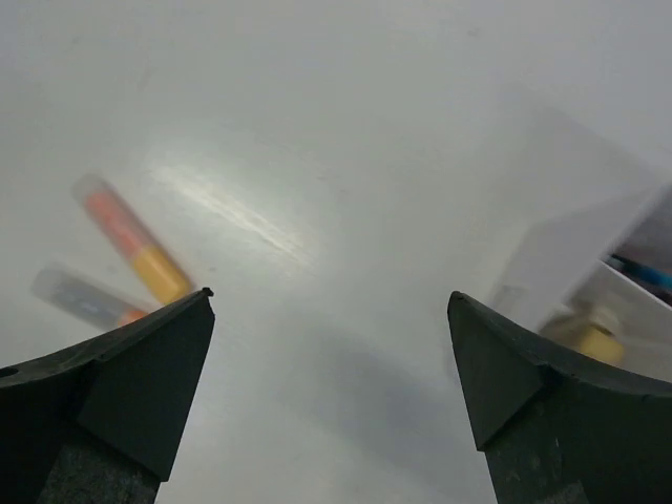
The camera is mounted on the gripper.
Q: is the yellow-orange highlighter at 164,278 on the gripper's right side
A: No.
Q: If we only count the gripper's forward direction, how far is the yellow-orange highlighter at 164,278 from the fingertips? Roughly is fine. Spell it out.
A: Nine centimetres.
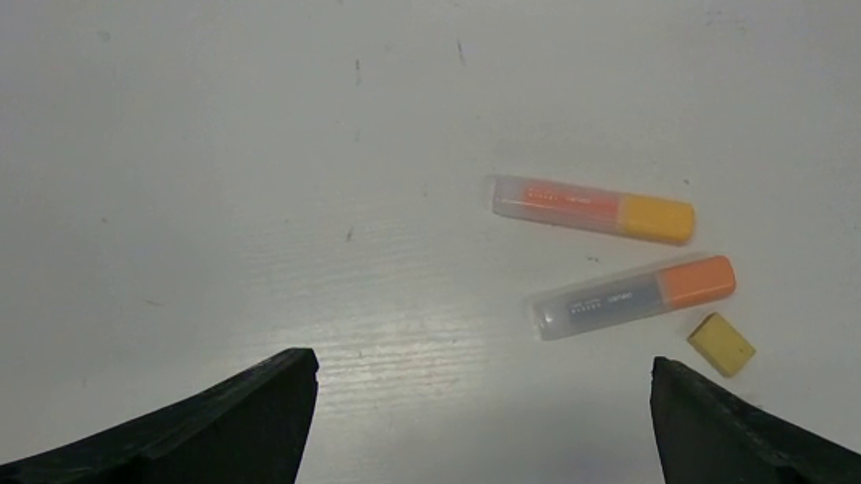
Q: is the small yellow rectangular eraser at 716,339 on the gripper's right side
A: Yes.
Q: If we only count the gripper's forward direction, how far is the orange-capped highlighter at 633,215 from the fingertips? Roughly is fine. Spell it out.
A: Eighteen centimetres.
